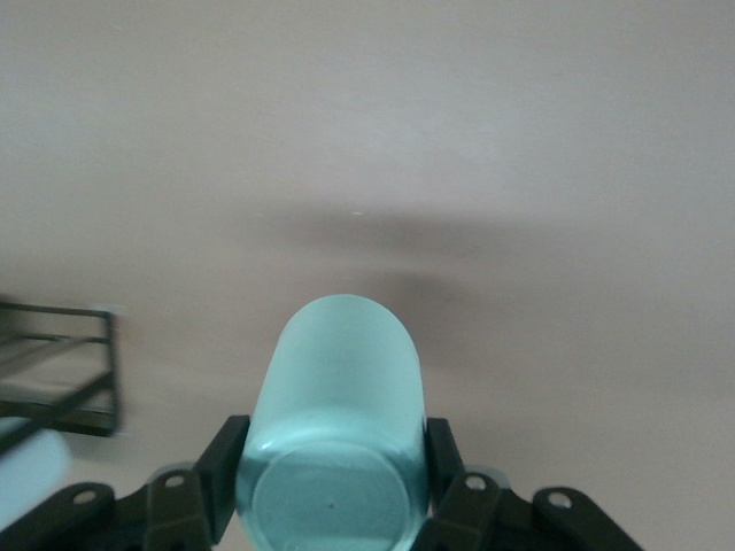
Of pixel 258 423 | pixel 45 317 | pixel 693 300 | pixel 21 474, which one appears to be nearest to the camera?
pixel 258 423

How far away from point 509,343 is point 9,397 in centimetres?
51.0

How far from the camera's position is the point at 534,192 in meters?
0.369

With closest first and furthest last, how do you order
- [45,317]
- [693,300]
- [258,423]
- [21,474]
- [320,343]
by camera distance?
[258,423]
[320,343]
[21,474]
[693,300]
[45,317]

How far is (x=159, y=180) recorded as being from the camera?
39.5 centimetres

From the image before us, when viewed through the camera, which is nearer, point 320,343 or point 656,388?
point 320,343

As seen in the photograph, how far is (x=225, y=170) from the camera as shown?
0.388 metres

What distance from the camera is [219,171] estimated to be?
388mm

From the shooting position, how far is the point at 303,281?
15.92 inches

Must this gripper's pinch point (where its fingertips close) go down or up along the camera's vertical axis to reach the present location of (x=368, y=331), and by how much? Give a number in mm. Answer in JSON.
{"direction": "up", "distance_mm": 38}

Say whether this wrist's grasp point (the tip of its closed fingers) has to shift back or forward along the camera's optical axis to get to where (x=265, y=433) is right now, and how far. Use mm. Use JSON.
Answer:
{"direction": "back", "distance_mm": 38}

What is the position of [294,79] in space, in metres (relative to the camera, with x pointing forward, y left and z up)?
(0.366, 0.063, 0.163)

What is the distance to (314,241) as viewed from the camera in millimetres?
395

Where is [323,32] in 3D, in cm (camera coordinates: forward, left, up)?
(35.5, 3.8, 19.7)

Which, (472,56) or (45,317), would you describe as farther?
(45,317)

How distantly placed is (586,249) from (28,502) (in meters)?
0.492

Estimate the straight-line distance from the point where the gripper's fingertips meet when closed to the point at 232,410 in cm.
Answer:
31.4

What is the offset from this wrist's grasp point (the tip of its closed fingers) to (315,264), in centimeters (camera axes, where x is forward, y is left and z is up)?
(23.6, 3.9, 7.1)

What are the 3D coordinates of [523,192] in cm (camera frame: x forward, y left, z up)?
(37.0, -12.7, 7.1)

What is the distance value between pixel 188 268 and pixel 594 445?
41.5 centimetres

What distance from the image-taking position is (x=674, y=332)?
15.14 inches

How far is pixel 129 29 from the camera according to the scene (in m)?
0.368

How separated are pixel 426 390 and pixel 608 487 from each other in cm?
20.0

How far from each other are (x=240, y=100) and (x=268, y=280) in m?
0.157

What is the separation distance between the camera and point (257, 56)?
1.194ft

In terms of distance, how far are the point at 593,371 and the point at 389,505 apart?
13.29 inches
